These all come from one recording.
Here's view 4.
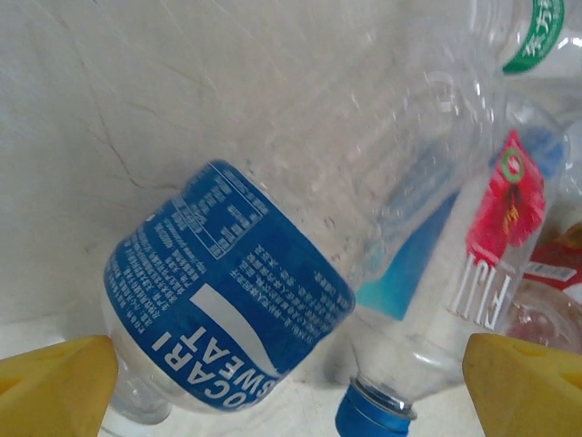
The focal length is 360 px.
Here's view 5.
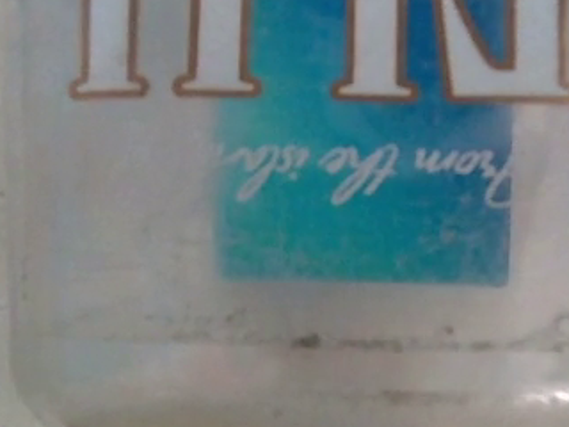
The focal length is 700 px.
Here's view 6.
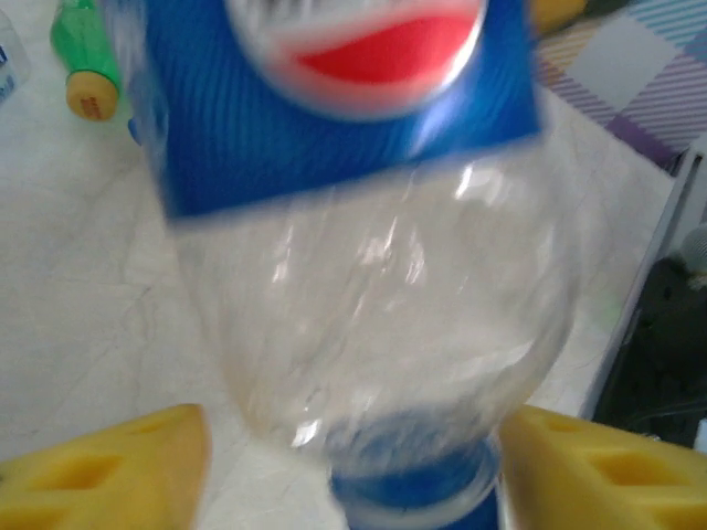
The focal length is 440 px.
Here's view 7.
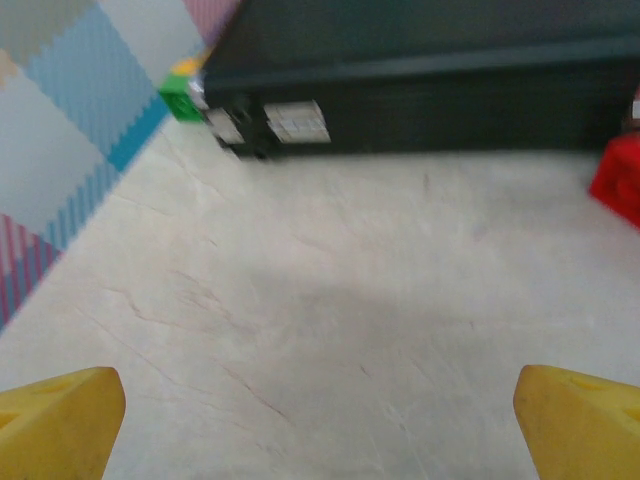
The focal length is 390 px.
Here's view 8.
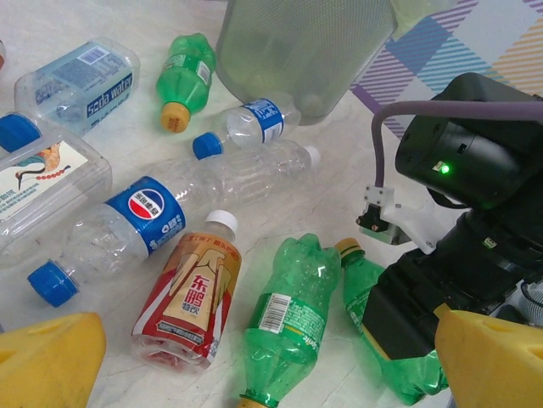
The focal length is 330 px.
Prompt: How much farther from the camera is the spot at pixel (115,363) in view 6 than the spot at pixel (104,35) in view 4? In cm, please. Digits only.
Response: 13.6

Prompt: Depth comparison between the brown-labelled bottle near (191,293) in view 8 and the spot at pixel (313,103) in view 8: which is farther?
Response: spot at pixel (313,103) in view 8

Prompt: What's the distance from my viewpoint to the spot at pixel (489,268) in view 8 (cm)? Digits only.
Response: 20.4

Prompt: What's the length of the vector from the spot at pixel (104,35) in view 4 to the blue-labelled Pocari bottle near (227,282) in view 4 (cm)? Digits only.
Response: 9.5

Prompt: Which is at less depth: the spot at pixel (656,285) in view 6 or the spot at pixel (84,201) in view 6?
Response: spot at pixel (84,201) in view 6

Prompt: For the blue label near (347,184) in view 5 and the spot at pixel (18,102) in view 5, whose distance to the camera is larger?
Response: spot at pixel (18,102) in view 5

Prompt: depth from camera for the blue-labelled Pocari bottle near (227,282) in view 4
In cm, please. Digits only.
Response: 8.0

